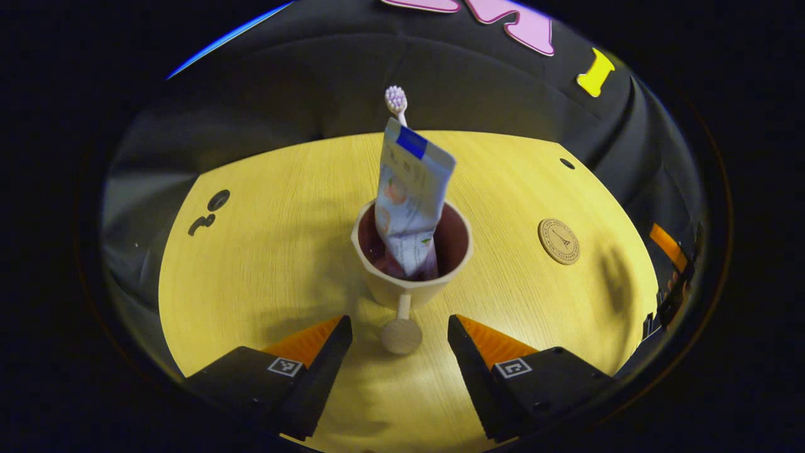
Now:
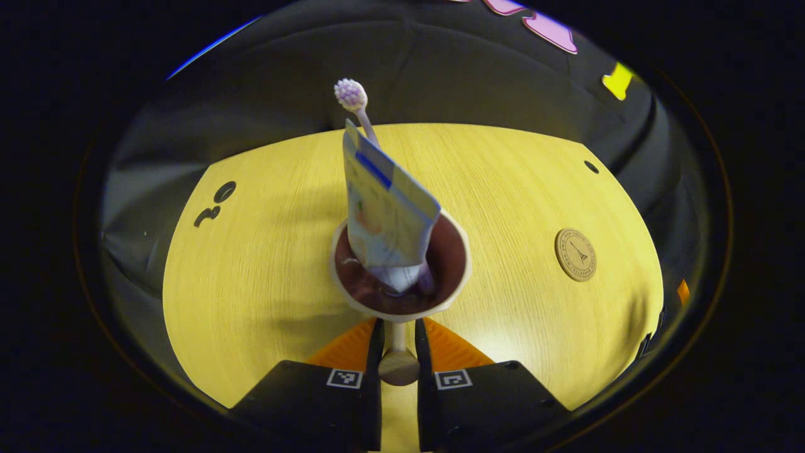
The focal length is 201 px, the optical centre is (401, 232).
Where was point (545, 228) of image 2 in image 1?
[528, 219]
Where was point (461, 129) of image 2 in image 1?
[443, 135]
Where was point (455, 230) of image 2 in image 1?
[455, 213]
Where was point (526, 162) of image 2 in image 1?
[504, 162]
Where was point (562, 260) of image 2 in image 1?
[547, 246]
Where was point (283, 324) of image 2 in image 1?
[290, 324]
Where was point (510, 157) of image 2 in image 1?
[490, 159]
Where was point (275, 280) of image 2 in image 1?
[279, 281]
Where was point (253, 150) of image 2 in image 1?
[245, 159]
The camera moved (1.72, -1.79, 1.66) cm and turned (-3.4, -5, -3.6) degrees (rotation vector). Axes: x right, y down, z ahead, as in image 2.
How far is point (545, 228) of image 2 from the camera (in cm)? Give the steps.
Match in image 1: (528, 219)
Lens distortion: too large to triangulate
Depth ~ 23.1 cm
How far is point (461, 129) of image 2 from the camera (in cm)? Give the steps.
Match in image 1: (443, 135)
Lens distortion: too large to triangulate
Depth ~ 33.6 cm
